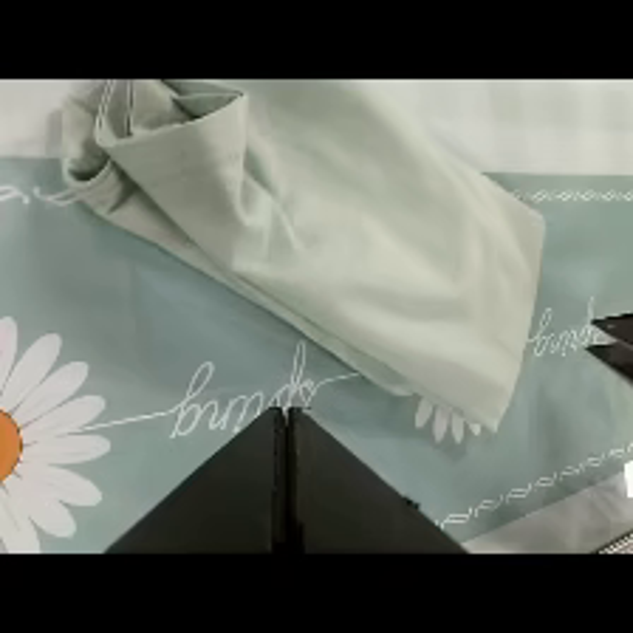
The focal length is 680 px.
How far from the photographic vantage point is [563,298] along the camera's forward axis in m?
0.554

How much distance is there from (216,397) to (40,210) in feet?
0.421

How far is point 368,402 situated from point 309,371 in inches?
1.97

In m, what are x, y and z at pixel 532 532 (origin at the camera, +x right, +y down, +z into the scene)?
(0.180, 0.155, 0.513)

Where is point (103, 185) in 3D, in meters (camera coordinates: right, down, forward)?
(-0.095, -0.071, 0.336)

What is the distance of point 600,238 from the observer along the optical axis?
23.29 inches

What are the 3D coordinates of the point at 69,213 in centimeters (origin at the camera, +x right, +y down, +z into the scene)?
(-10.8, -5.5, 32.5)

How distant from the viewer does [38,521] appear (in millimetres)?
307

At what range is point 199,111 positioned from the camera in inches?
14.44

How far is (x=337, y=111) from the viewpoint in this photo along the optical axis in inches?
16.84

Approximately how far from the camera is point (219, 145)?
359mm

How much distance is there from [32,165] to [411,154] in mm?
252

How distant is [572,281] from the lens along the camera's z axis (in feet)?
1.845

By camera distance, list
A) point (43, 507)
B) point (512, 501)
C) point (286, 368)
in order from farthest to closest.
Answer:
point (512, 501)
point (286, 368)
point (43, 507)

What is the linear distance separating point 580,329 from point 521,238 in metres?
0.102

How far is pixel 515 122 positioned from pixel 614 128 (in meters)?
0.144

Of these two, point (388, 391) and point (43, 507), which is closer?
point (43, 507)

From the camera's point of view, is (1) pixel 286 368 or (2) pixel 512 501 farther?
(2) pixel 512 501

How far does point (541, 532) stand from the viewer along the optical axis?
51.9cm

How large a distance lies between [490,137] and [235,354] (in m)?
0.278

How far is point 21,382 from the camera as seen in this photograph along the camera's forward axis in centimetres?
30.7

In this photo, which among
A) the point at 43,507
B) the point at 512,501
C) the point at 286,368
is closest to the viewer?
the point at 43,507

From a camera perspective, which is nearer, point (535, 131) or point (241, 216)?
point (241, 216)
